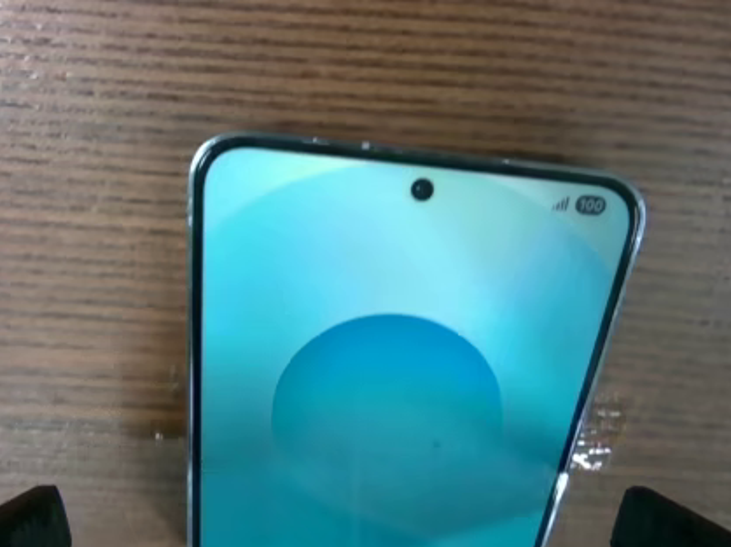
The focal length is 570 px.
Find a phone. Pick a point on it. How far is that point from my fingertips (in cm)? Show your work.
Where the fingertips would meet: pixel (341, 517), depth ≈ 9.5 cm
Phone: pixel (410, 273), depth ≈ 9.2 cm
Ahead = object depth - fingertip depth = 9.2 - 9.5 = -0.3 cm
Right of the fingertips ≈ 1.1 cm
Down from the fingertips ≈ -4.1 cm
Straight-line distance = sqrt(ahead^2 + right^2 + down^2) = sqrt((-0.3)^2 + 1.1^2 + (-4.1)^2) = 4.3 cm
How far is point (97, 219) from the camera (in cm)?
9.6
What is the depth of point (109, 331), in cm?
10.3
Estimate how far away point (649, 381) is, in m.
0.110
